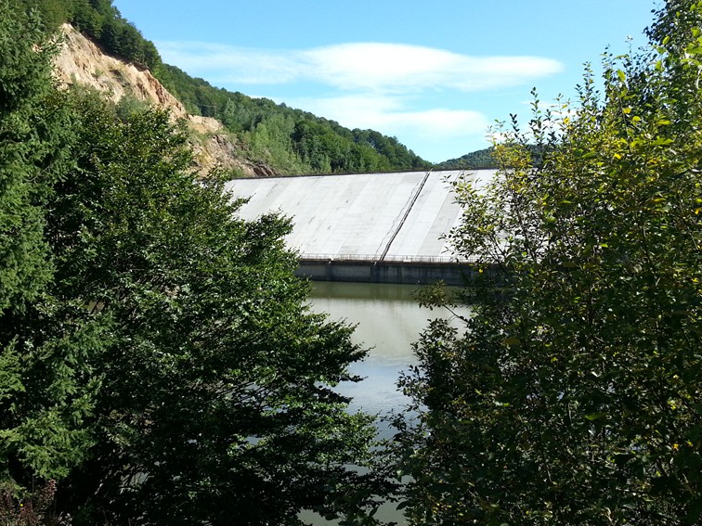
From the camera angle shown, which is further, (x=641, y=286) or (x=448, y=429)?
(x=448, y=429)

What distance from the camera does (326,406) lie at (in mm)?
8796

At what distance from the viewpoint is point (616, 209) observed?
3394 mm

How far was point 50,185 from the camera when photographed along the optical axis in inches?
374

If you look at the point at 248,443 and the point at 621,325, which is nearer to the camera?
the point at 621,325

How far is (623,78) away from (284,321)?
629 cm

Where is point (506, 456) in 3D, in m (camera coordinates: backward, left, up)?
(-3.74, -0.93, -1.16)

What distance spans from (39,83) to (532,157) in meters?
6.50

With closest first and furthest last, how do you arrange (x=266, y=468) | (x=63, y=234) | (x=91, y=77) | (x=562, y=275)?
1. (x=562, y=275)
2. (x=266, y=468)
3. (x=63, y=234)
4. (x=91, y=77)

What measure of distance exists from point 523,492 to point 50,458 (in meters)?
6.10

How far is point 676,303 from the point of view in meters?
2.74

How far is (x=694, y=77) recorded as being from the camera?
10.9ft

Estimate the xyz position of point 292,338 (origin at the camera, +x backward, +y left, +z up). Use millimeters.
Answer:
(-9364, 865, -1111)

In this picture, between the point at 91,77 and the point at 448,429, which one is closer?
the point at 448,429

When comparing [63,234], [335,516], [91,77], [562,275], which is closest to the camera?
[562,275]

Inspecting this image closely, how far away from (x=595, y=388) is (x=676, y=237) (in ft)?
2.74

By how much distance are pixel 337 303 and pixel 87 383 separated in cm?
2112

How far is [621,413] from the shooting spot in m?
3.05

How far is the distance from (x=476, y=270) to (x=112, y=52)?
7896 centimetres

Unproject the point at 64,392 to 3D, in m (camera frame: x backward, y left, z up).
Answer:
(-8.01, 3.54, -1.61)

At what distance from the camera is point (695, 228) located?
2.98 m

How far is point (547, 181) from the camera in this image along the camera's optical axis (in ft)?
16.5

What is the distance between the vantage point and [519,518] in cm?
345
